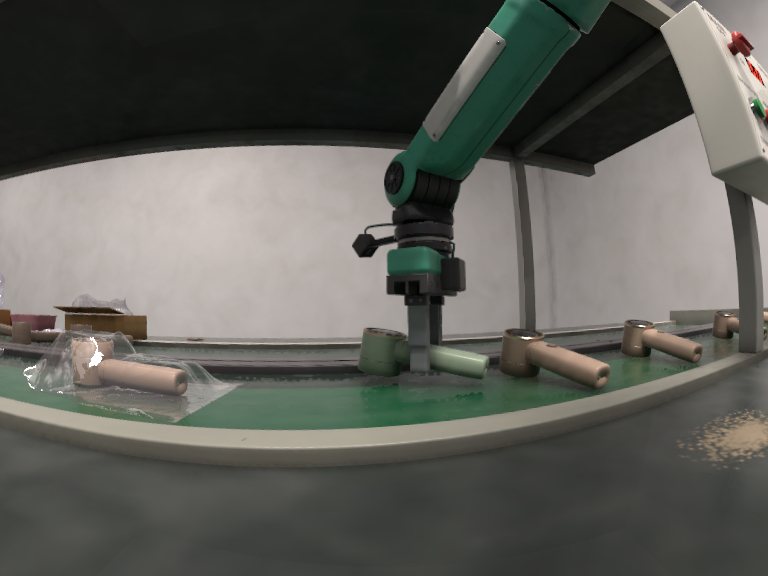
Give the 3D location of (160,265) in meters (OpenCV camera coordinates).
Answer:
(-1.969, -0.198, 2.704)

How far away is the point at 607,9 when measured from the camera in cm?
34.8

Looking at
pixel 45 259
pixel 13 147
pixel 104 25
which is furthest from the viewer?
pixel 45 259

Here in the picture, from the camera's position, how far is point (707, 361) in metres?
0.34

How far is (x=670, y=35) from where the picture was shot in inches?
10.28

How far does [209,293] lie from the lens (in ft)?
9.10

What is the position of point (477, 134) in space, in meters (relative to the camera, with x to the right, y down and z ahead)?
(0.092, -0.151, 0.319)

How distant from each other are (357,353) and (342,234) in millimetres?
2404

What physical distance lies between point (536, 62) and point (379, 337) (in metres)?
0.33

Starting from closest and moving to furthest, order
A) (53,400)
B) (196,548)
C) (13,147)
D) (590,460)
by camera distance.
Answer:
(196,548) → (590,460) → (53,400) → (13,147)

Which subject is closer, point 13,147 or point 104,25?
point 104,25

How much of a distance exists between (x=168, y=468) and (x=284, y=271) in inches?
112.41

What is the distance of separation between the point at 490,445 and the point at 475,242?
10.414 feet

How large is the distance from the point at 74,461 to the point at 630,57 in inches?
33.95

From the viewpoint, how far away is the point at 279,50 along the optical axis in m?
0.50

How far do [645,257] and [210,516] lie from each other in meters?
2.87

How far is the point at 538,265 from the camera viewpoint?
3.34 meters

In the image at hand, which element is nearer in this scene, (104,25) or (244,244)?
(104,25)

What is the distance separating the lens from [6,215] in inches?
91.63

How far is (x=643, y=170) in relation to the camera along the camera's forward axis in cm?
206.9

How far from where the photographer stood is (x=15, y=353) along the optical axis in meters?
0.37

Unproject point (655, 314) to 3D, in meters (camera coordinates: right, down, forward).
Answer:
(1.954, 0.191, 2.036)

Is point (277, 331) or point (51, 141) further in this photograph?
point (277, 331)
